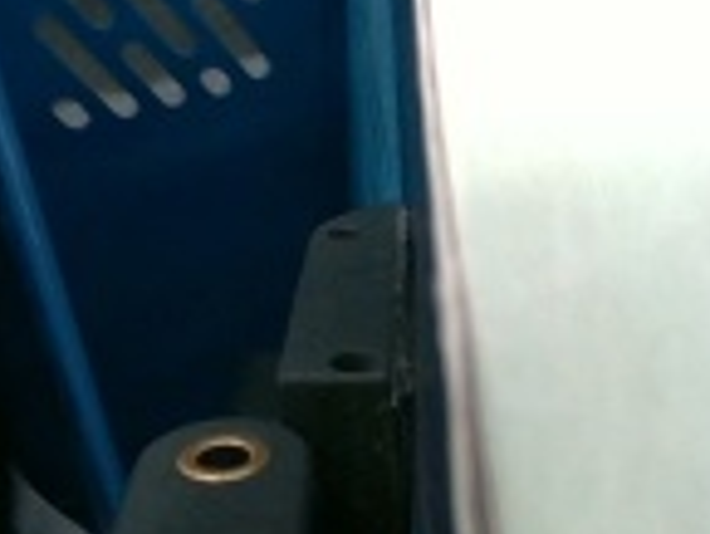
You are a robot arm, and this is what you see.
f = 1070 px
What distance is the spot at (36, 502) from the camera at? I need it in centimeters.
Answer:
29
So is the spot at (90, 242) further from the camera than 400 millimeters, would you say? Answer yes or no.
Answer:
No
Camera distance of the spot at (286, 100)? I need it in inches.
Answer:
10
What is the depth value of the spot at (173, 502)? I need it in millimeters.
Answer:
73
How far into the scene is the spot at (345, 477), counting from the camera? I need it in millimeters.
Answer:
85
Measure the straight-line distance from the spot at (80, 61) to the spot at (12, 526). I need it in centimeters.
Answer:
12
